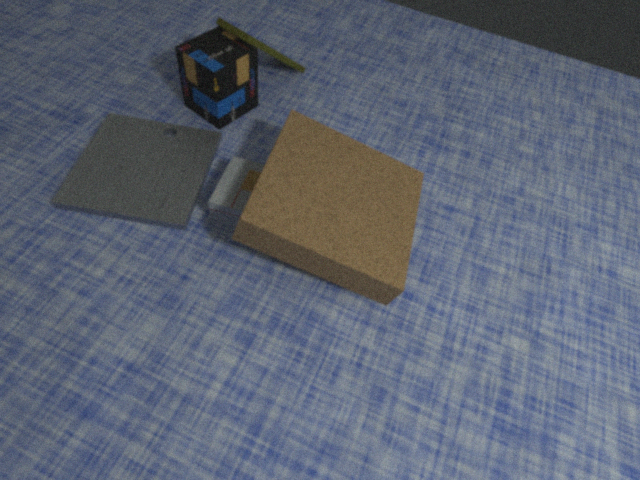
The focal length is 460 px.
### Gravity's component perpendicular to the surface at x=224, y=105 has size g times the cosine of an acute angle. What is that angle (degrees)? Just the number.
90

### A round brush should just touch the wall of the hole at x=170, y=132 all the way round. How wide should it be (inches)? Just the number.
0.6

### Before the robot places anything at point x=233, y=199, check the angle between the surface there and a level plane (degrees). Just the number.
0

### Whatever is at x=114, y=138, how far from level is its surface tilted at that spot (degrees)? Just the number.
0

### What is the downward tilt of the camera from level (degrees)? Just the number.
54

